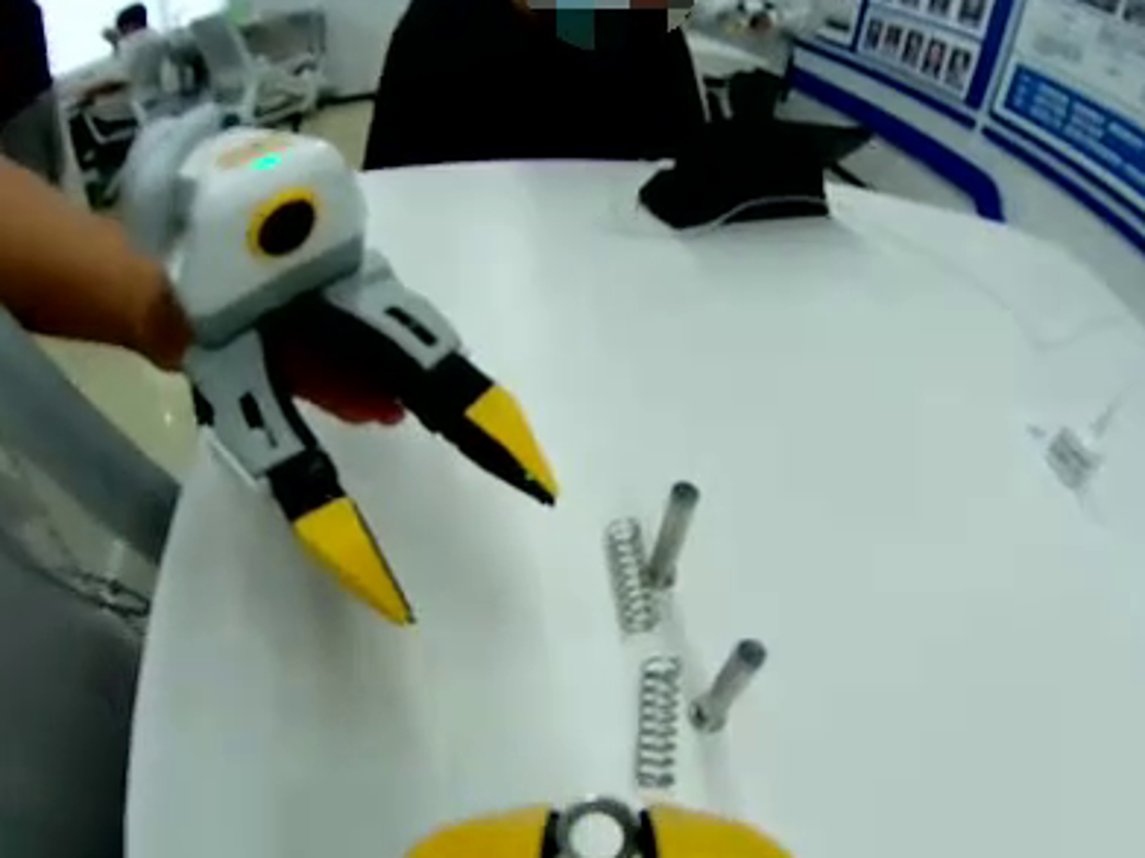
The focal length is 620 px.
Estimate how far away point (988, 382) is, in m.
0.43
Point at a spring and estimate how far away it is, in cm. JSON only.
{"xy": [633, 592], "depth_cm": 27.1}
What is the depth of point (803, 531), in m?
0.31
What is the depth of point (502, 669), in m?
0.25
